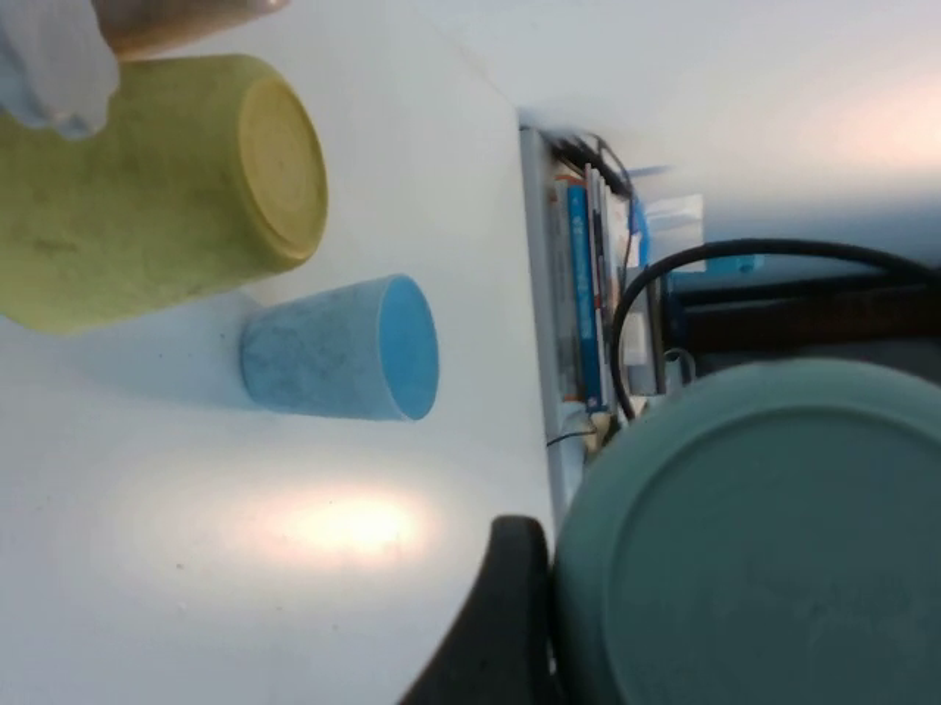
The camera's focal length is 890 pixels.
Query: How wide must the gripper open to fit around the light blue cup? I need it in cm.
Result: 6.6
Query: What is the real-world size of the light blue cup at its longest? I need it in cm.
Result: 10.7
